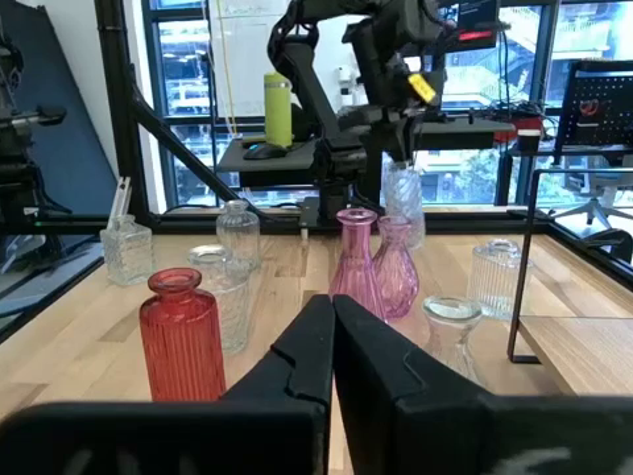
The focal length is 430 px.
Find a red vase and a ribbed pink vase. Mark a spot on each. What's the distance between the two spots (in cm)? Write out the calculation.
Red vase: at (177, 316), depth ≈ 27.3 cm
Ribbed pink vase: at (397, 277), depth ≈ 46.9 cm
Offset in the image plane ≈ 18.7 cm
Depth offset = 46.9 − 27.3 = 19.6 cm
Total distance = √(offset in the image plane² + depth offset²) = √(18.7² + 19.6²) = 27.1 cm
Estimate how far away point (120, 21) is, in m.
0.664
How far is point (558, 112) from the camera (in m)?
2.310
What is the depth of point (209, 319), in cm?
28.3
